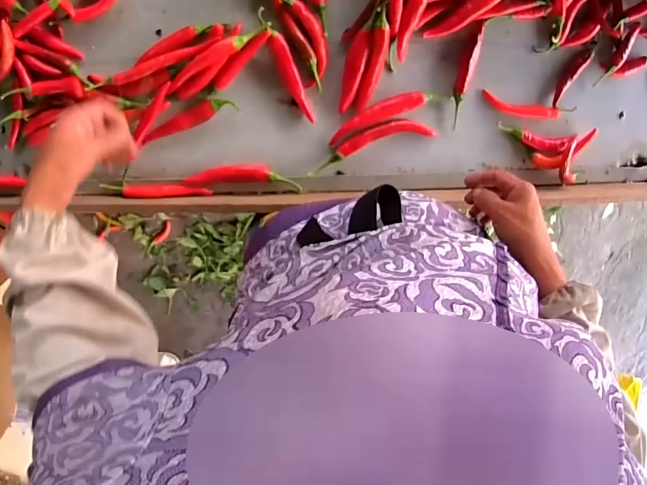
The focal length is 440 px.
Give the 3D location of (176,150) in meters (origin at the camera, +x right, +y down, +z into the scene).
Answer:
(-0.196, -0.122, 0.558)

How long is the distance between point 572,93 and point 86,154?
0.64 metres

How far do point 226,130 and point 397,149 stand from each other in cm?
22.6

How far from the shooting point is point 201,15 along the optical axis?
1.621 ft

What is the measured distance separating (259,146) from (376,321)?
0.37 metres

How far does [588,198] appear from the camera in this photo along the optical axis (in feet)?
1.87

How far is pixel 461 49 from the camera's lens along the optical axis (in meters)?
0.52

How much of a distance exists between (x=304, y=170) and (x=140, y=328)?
0.29 meters

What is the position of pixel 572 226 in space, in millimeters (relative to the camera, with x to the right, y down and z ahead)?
(988, -24, 1532)

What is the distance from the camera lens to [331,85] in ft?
1.74

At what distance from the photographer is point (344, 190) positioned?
603mm

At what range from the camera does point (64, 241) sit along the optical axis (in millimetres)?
382

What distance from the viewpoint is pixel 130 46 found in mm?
509

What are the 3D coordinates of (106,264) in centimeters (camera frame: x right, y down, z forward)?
(-22.3, 2.8, 41.8)

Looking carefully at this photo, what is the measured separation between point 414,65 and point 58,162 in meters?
0.44

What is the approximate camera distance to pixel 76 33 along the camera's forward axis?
488mm

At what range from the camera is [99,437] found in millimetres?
235
